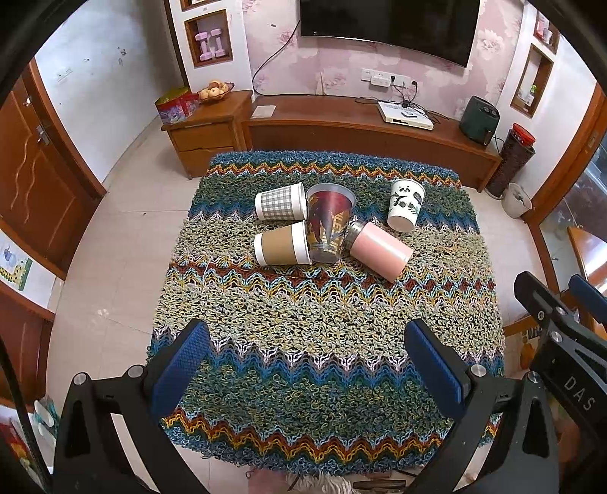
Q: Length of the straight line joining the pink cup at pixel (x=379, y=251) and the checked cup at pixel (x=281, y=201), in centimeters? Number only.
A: 18.3
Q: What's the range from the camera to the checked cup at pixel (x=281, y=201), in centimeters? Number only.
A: 39.3
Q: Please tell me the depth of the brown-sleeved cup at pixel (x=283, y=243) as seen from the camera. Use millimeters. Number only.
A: 349
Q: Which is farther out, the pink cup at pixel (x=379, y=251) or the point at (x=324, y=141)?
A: point at (x=324, y=141)
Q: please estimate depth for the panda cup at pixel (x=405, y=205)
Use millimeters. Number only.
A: 383
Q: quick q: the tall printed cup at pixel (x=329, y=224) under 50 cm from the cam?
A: Yes.
